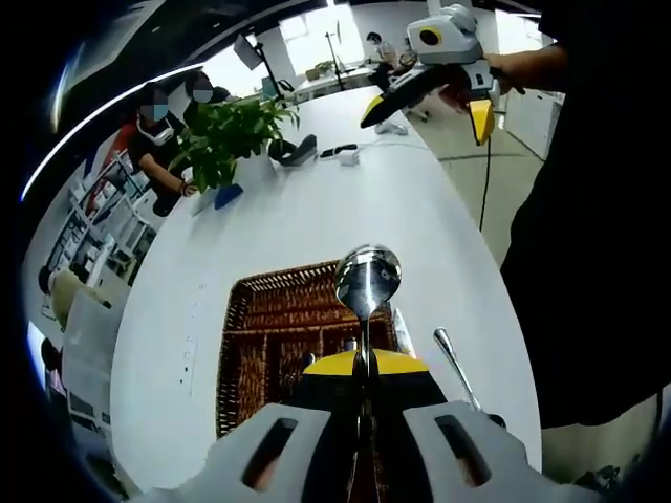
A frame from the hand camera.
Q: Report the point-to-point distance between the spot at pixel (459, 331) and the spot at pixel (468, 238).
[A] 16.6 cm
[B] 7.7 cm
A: A
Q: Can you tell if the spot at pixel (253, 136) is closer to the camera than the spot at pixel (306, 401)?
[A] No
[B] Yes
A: A
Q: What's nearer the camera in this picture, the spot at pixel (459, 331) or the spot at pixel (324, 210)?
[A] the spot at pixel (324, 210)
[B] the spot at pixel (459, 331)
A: B
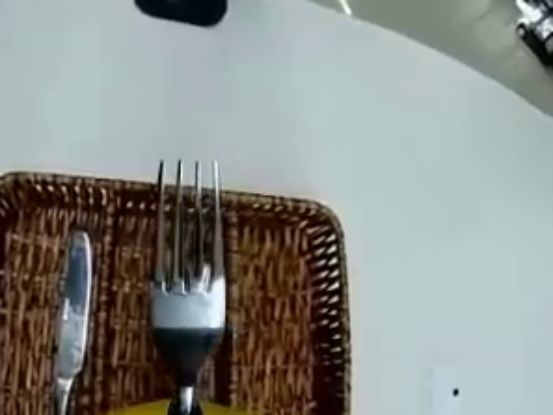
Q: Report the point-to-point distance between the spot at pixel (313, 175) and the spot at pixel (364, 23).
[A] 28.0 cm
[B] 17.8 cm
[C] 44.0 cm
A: A
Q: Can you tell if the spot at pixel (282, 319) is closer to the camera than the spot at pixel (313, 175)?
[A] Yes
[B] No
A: A
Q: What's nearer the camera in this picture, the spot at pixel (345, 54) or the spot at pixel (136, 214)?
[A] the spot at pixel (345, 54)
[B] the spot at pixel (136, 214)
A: B
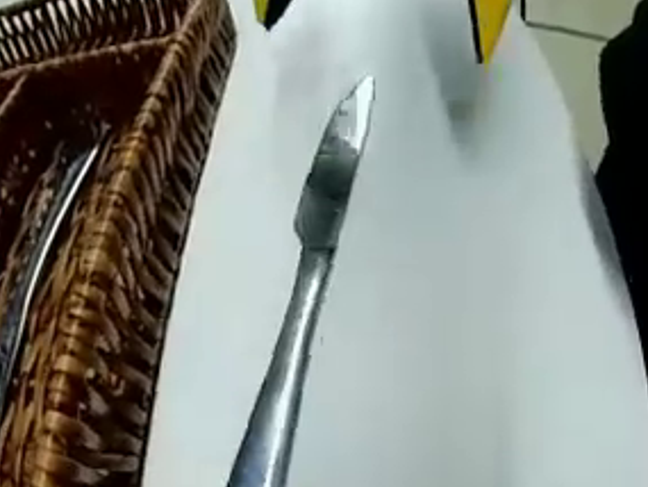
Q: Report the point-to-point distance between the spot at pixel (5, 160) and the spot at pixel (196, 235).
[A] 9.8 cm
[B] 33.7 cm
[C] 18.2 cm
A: A
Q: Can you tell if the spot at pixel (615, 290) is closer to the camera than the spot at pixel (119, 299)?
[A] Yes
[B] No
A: B
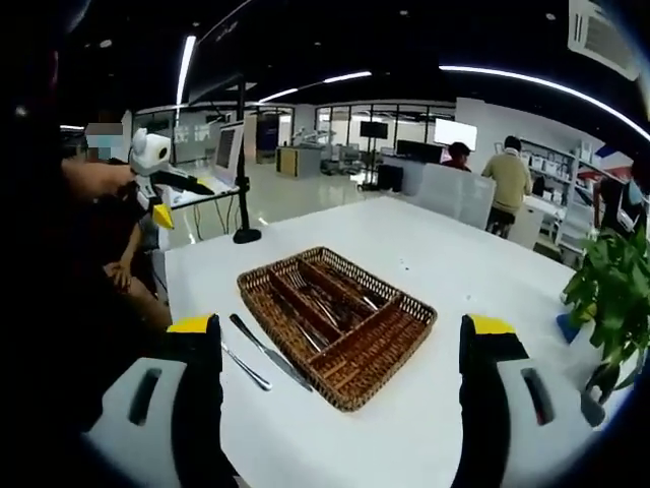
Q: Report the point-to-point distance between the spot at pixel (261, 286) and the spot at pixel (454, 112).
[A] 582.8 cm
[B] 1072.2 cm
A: A
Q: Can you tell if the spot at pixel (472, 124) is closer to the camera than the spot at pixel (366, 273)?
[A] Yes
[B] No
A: B
